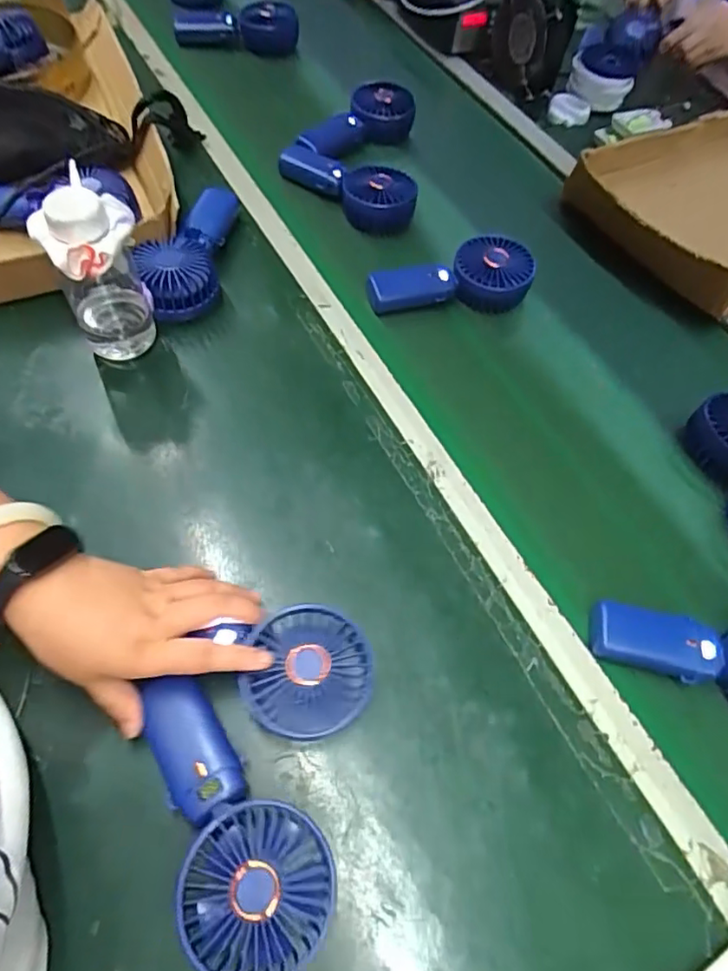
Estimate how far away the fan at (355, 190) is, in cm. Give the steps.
Endpoints: (278, 168), (417, 202)
True size ≈ 18.0 cm
Size in the image = √((417 − 278)² + (202 − 168)²) = 143 px
Focal length ≈ 570 px
Distance = focal length × true size ÷ size in the image = 570 × 18.0 ÷ 143 = 71.7 cm
